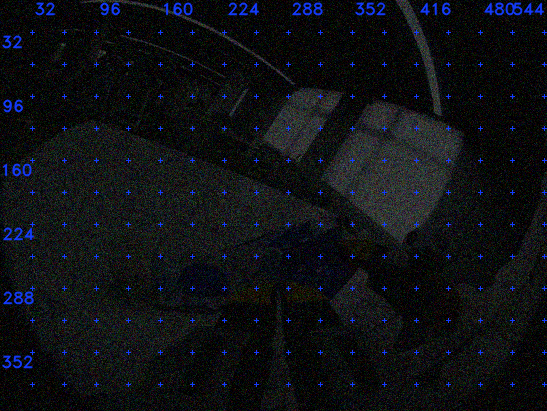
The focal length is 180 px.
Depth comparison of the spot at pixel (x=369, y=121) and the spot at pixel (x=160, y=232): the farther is the spot at pixel (x=369, y=121).
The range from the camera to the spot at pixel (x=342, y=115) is 2.83 metres.
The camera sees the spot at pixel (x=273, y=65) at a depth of 3.26 metres.
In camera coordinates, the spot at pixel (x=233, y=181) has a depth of 0.92 metres.
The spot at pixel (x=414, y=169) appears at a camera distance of 1.84 metres.
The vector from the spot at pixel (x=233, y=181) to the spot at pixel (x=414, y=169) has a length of 2.22 metres.
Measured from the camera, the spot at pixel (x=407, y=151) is 1.95 metres away.
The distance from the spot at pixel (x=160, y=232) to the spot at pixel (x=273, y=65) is 4.35 metres.
